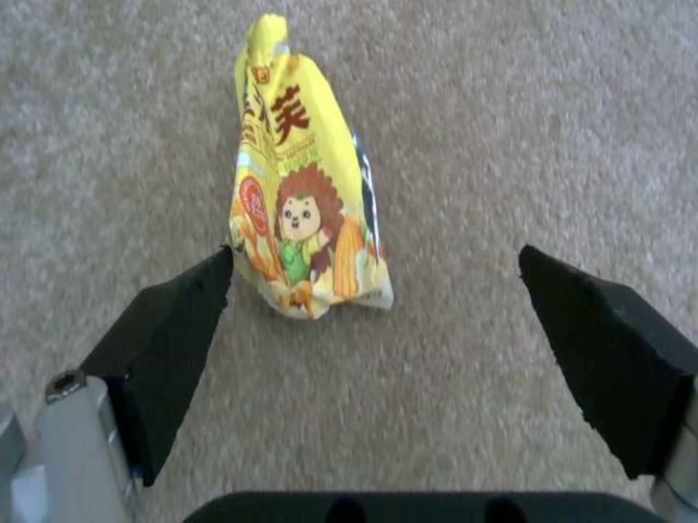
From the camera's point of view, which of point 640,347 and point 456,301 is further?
point 456,301

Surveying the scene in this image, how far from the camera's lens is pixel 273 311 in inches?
6.78

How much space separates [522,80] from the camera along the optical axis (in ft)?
0.741

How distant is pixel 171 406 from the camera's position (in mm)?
84

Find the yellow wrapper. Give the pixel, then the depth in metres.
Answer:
[306,190], 0.156 metres

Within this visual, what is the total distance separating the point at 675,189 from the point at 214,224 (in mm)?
275

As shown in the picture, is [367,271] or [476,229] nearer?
[367,271]

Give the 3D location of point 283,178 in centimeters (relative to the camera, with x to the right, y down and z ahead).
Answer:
(-2.9, -2.7, 15.7)

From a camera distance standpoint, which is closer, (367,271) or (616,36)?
(367,271)

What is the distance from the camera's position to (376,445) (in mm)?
162

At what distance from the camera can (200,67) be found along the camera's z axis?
20.1cm

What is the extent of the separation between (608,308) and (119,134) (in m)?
0.218

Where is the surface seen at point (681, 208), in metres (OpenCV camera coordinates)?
(0.204, -0.023, 0.216)

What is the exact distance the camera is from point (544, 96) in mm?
225

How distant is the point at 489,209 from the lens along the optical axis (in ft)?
0.654

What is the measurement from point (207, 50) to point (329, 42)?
0.234 ft

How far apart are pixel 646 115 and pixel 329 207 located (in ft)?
0.736

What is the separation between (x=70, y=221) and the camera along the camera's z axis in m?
0.172
